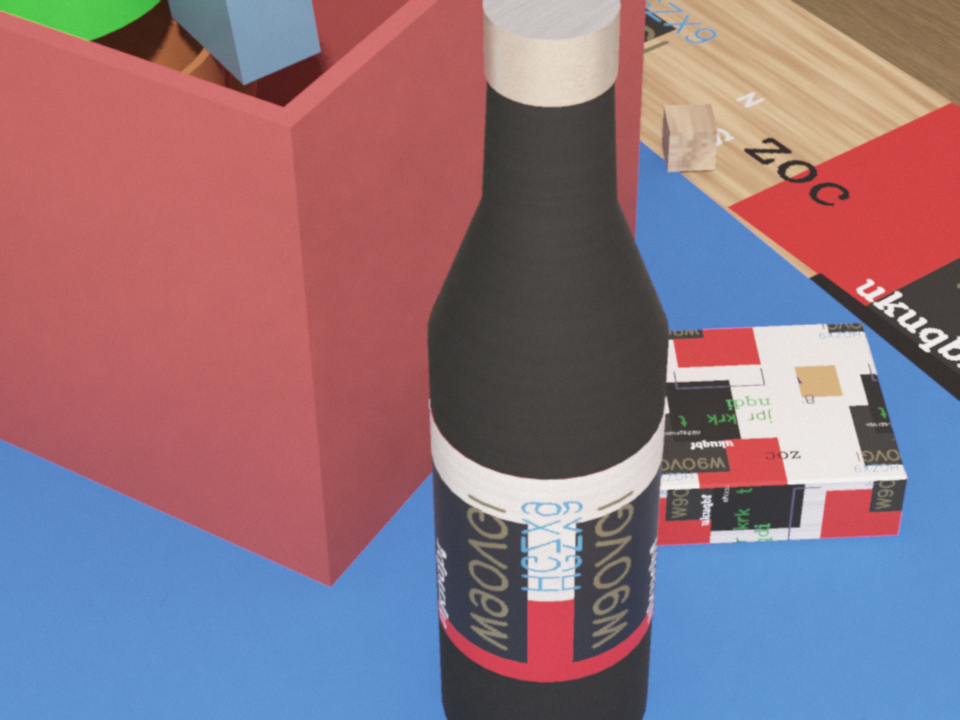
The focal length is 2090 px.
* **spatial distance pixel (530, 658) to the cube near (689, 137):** 29.6 cm
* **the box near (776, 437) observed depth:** 64.9 cm
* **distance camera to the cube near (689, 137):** 79.0 cm
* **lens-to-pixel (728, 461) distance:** 64.1 cm
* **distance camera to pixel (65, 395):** 65.5 cm
